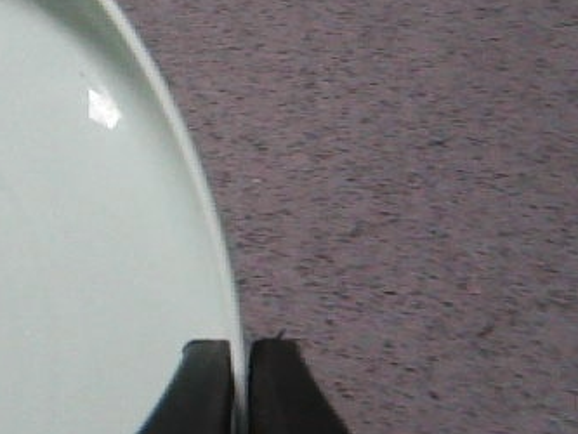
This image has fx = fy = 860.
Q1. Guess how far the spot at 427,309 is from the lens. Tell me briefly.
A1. Approximately 295 millimetres.

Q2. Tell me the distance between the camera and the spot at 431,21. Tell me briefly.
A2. The depth is 404 millimetres.

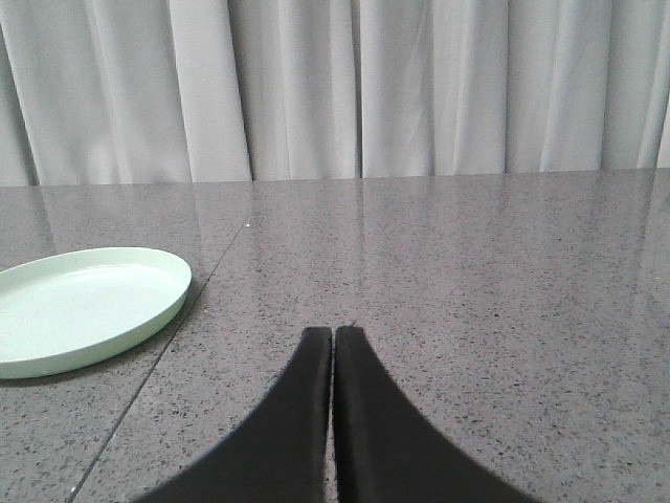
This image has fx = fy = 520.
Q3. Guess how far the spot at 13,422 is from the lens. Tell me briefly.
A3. Approximately 287 millimetres.

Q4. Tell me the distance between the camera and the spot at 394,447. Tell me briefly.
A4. The depth is 71 millimetres.

